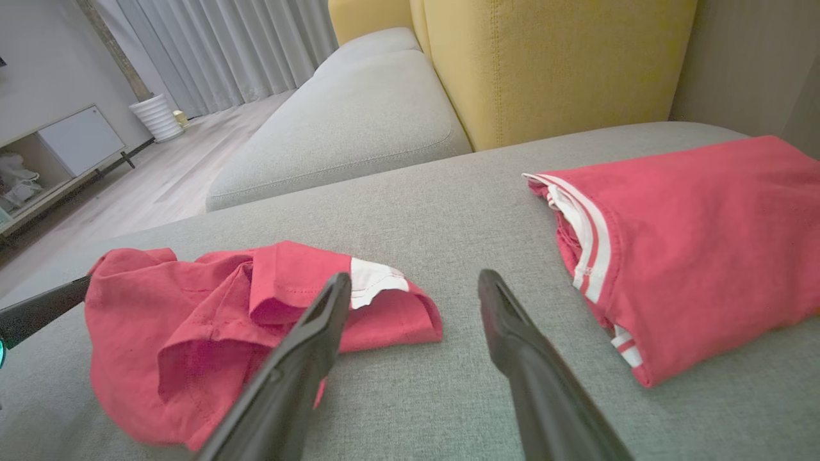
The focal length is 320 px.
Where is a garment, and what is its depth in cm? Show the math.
Pixel: (211, 320)
Opposite edges: (92, 352), (441, 337)
Apparent size = √((441 − 92)² + (352 − 337)²) = 349 px
Actual size ≈ 20.9 cm
Depth = focal length × actual size ÷ apparent size = 320 × 20.9 ÷ 349 = 19.2 cm
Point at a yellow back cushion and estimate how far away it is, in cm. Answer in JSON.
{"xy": [551, 58], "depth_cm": 44.1}
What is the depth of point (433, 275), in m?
0.246
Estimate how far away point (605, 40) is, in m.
0.424
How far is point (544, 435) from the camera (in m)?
0.061
